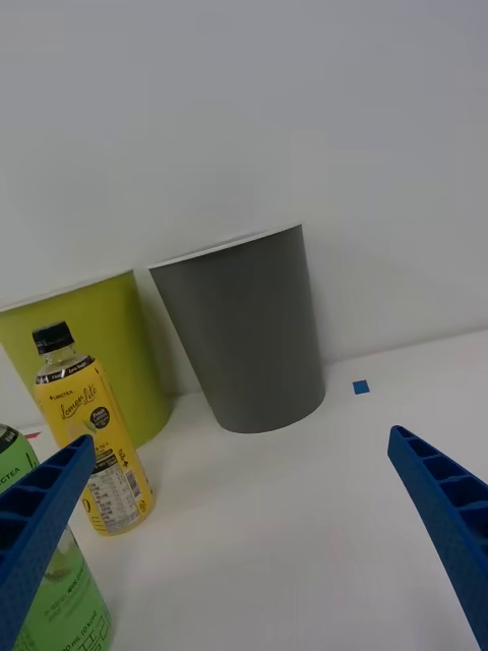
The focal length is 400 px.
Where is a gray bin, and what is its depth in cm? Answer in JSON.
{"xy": [250, 336], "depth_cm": 44.9}
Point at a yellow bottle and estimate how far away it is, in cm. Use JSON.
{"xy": [109, 439], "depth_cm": 36.4}
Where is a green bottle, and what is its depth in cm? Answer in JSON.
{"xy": [46, 600], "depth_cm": 23.6}
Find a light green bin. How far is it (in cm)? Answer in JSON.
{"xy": [98, 347], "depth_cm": 48.6}
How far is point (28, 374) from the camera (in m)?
0.480
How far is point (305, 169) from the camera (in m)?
0.560
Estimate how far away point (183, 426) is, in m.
0.563
